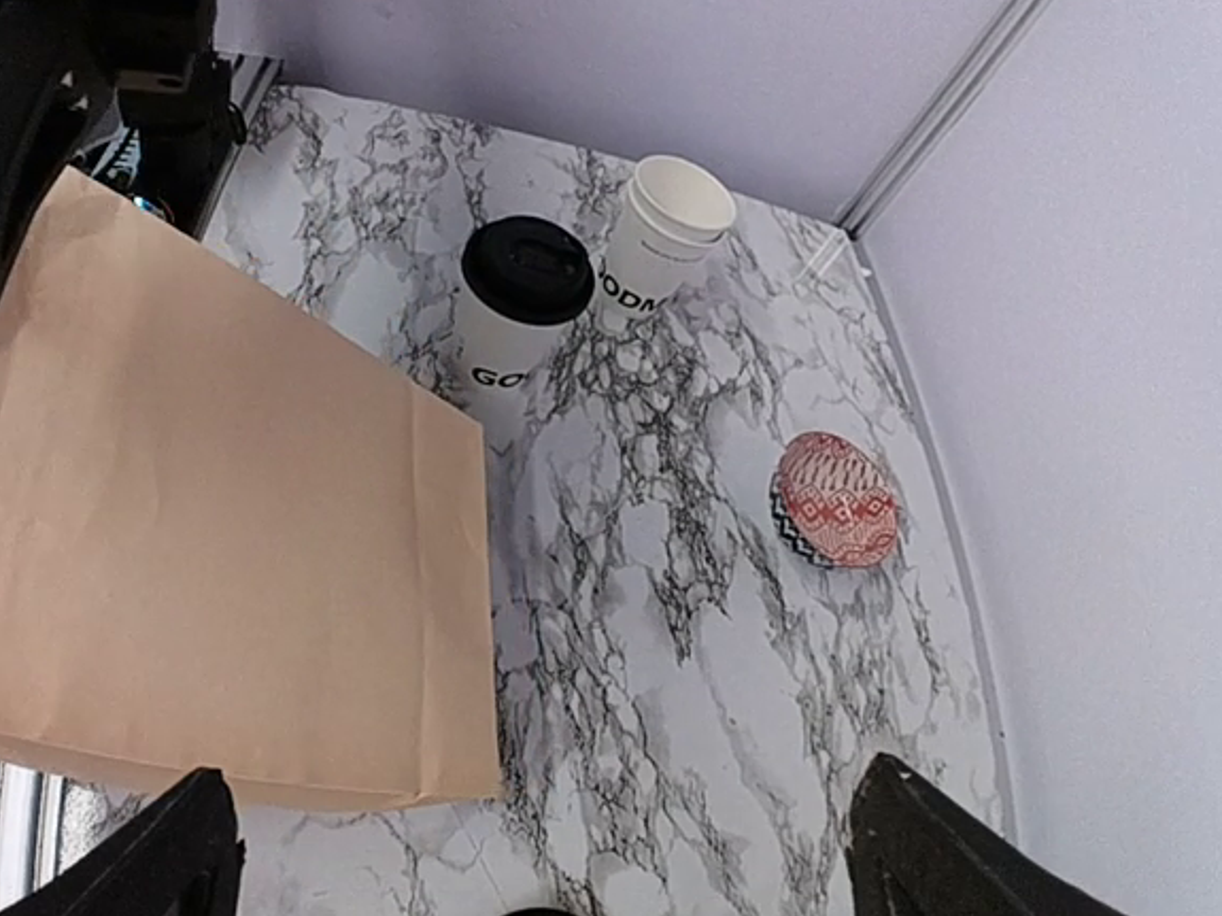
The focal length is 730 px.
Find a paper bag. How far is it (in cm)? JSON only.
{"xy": [190, 547], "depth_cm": 22.8}
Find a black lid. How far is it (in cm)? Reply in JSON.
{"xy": [525, 266], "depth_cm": 45.9}
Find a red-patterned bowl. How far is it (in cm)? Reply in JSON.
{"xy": [838, 496], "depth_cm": 57.9}
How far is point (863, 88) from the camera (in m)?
0.72
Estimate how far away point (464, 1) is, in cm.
64.5
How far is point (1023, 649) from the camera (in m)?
0.56
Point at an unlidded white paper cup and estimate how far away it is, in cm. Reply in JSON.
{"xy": [676, 213], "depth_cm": 55.5}
